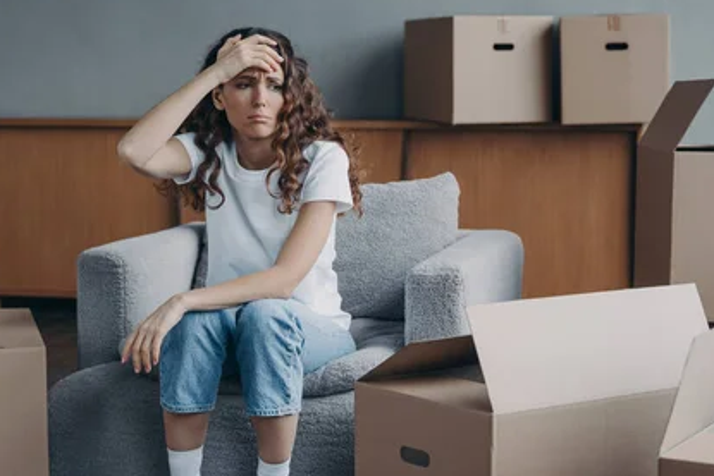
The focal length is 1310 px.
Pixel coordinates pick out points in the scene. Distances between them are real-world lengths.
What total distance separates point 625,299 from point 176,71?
335cm

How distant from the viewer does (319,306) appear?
2601mm

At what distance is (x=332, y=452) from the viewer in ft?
8.10

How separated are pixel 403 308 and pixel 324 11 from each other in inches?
88.1

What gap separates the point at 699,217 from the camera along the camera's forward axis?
2.44m

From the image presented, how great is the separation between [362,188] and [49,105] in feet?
8.36

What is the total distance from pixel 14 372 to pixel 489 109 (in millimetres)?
2254

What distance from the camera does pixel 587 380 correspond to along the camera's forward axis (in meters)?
1.93

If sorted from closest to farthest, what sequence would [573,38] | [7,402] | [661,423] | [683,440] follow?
1. [683,440]
2. [661,423]
3. [7,402]
4. [573,38]

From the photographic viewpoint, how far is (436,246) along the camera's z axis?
9.70ft

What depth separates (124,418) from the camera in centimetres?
258

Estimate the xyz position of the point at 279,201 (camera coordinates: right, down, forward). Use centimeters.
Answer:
(-15, -7, 257)

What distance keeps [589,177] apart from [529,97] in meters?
0.37

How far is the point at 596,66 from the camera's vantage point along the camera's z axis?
14.0 feet

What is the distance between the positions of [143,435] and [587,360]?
1.01 meters

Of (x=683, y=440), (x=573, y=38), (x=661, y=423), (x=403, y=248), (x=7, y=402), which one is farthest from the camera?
(x=573, y=38)

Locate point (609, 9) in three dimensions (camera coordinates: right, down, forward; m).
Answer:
(0.90, -0.82, 4.69)

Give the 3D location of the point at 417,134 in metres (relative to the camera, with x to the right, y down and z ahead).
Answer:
(0.21, -0.36, 4.61)

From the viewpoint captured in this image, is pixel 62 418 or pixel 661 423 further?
pixel 62 418

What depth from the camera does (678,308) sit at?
6.81ft

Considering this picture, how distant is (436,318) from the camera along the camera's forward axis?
98.2 inches

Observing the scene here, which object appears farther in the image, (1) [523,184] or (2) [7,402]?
(1) [523,184]
